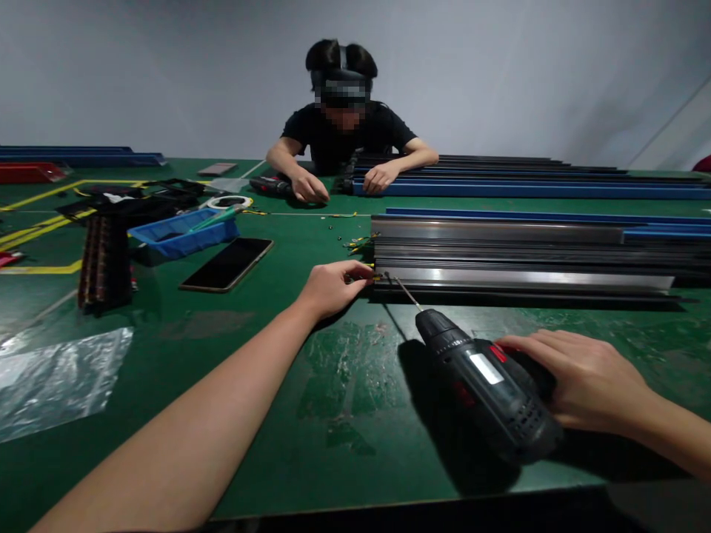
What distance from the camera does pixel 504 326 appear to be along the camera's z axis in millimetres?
315

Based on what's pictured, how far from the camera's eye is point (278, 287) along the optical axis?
0.40 m

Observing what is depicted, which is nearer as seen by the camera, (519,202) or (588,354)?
(588,354)

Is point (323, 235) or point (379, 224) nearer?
point (379, 224)

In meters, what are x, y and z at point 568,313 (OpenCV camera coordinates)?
(0.323, 0.095, 0.326)

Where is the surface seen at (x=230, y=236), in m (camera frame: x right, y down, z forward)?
(-0.252, -0.084, 0.524)

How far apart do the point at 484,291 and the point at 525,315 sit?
0.07m

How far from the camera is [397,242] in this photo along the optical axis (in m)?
0.45

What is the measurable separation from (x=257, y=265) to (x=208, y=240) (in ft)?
0.44

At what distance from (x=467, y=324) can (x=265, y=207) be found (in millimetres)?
593

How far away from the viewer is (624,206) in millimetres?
637

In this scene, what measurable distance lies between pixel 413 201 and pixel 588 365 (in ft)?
2.07

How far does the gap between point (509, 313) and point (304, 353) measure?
11.67 inches

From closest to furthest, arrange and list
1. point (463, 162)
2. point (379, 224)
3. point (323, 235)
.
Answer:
point (379, 224) < point (323, 235) < point (463, 162)

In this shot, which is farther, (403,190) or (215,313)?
(403,190)

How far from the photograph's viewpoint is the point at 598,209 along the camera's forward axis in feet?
2.07

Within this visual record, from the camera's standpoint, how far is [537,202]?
671 mm

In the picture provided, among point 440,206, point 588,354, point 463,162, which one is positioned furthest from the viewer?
point 463,162

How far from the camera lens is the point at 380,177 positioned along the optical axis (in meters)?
0.67

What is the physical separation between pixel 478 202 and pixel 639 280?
45.1 cm

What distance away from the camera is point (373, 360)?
28.9 cm

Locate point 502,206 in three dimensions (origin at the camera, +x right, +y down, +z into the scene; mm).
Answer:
(433, -238, 650)

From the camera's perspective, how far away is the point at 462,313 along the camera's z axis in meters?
0.34
